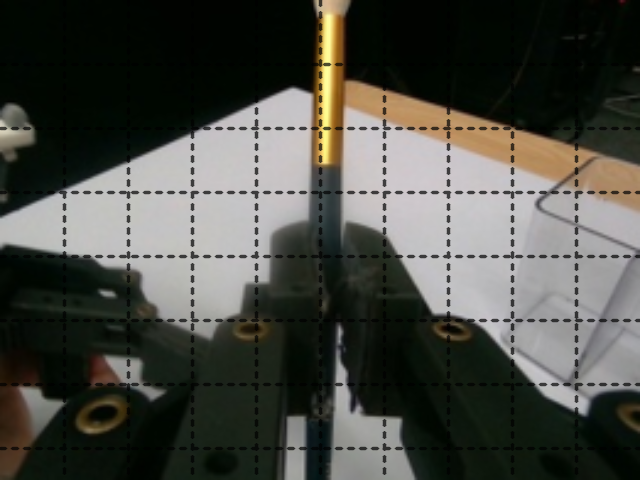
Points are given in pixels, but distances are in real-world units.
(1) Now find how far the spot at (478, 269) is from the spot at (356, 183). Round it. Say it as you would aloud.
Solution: fourteen centimetres
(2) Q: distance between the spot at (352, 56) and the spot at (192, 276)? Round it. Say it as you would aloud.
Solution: one hundred thirty-seven centimetres
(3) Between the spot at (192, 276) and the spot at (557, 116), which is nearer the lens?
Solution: the spot at (192, 276)
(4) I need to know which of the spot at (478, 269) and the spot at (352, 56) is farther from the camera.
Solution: the spot at (352, 56)
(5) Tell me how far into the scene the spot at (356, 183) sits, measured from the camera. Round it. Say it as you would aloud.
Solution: forty-two centimetres
